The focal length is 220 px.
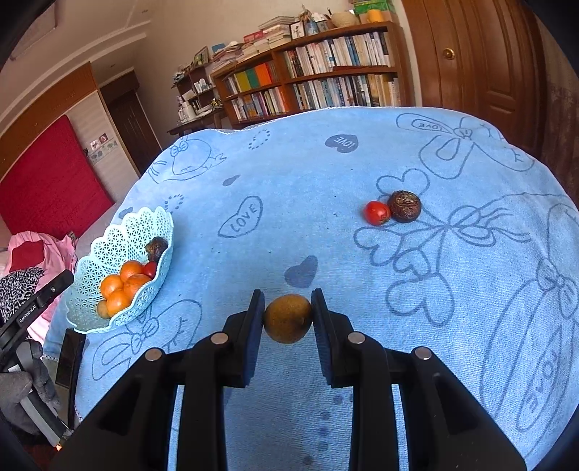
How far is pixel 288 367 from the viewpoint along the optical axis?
0.490ft

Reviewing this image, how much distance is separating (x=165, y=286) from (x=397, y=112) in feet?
1.80

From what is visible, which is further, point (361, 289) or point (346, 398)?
point (361, 289)

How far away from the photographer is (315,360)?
0.483 ft

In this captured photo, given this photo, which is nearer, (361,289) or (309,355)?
(309,355)

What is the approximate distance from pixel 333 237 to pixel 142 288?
0.20 m

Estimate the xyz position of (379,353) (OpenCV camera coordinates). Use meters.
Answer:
(0.033, 0.041, 0.068)

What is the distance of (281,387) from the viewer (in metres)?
0.14

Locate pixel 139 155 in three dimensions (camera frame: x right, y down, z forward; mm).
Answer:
(-3620, -2031, 4283)

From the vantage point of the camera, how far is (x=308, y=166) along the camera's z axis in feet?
1.12

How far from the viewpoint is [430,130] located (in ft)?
1.11

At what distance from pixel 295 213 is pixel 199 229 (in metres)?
0.14

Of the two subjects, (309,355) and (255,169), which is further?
(255,169)

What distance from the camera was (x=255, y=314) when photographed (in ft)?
0.32

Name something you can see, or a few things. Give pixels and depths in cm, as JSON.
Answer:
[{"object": "brown fruit", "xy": [288, 319], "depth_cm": 11.1}]

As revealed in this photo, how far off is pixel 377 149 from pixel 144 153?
582.9 cm

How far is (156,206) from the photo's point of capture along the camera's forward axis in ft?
1.26

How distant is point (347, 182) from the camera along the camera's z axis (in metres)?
0.29
